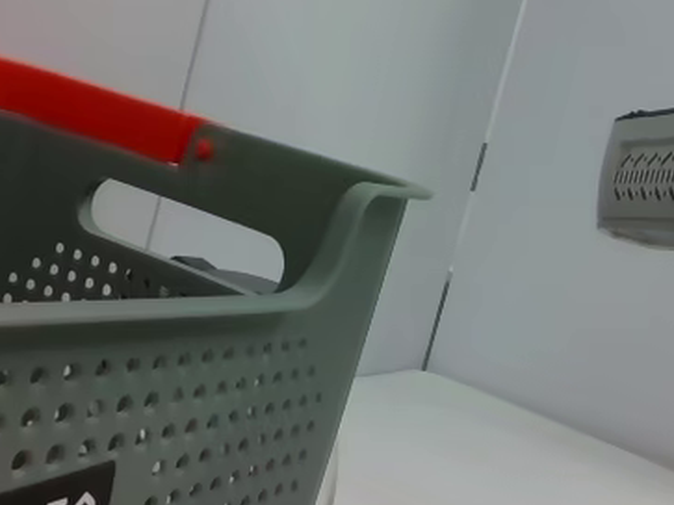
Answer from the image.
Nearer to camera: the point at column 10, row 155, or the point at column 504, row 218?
I'd say the point at column 10, row 155.
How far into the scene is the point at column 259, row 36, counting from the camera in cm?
About 69cm.
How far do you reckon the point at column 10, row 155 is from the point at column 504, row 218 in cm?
About 54cm apart.
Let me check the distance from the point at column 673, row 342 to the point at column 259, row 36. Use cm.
That's roughly 43cm.
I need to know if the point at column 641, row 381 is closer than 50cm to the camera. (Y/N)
N
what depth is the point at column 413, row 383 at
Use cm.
Maybe 94cm.
